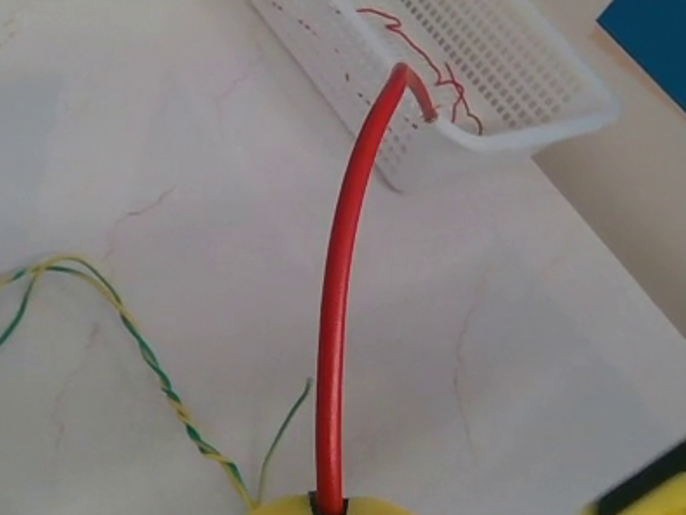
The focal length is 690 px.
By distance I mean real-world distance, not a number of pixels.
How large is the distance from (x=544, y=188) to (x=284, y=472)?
17.37 inches

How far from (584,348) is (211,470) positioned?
349 millimetres

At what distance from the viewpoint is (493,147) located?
0.513 meters

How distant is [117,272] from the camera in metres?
0.425

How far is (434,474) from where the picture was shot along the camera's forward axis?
440mm

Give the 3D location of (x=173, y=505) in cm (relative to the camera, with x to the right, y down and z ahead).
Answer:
(-9.0, 13.1, 35.3)

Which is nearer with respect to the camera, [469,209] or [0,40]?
[0,40]

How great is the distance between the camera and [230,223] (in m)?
0.491

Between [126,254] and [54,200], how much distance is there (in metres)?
0.058

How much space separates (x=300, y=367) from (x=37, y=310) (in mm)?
164

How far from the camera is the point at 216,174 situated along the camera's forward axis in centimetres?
51.4

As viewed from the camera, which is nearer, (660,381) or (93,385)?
(93,385)

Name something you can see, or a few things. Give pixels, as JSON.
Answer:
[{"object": "red cable", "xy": [342, 319]}]

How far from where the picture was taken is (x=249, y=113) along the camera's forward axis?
1.880 ft

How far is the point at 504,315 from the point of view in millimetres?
563

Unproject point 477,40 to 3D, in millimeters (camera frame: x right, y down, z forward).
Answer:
(143, -230, 740)

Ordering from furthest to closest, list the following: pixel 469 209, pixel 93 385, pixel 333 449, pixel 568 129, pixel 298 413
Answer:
pixel 469 209 → pixel 568 129 → pixel 298 413 → pixel 93 385 → pixel 333 449

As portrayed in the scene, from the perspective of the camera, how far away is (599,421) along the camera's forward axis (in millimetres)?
538
